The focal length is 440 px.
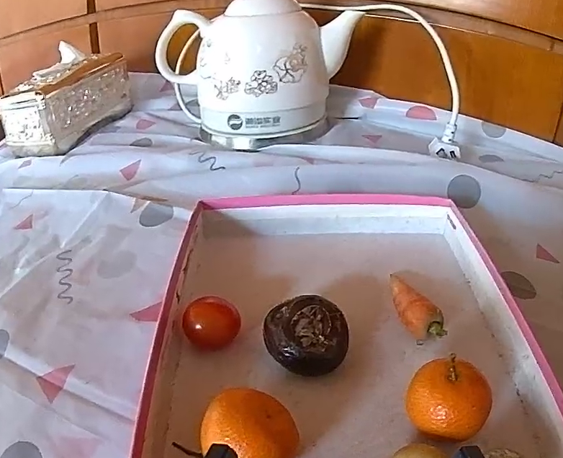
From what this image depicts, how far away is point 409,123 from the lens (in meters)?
0.52

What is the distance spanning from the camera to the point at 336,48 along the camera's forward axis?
467 millimetres

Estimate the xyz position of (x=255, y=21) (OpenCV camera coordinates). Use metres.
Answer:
(-0.034, -0.221, 0.433)

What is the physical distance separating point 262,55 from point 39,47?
2.113ft

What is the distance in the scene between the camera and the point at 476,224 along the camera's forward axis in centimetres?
34.4

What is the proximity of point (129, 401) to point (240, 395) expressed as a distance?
0.252 feet

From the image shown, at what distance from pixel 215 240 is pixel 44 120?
0.36 meters

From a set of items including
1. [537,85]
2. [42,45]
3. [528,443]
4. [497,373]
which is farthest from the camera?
[42,45]

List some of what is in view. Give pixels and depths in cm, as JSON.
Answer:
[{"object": "pink-rimmed tray", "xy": [474, 305], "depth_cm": 25.7}]

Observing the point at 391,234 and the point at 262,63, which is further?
the point at 262,63

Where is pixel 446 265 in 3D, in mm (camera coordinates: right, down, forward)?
(113, 23, 292)

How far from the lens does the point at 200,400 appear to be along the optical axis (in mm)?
205

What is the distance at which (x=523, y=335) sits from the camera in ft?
0.66

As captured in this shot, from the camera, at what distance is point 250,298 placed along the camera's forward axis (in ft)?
0.88

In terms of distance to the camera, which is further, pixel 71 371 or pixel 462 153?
pixel 462 153

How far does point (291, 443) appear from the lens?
6.30 inches

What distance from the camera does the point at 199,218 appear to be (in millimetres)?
313

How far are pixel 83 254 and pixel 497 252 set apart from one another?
323mm
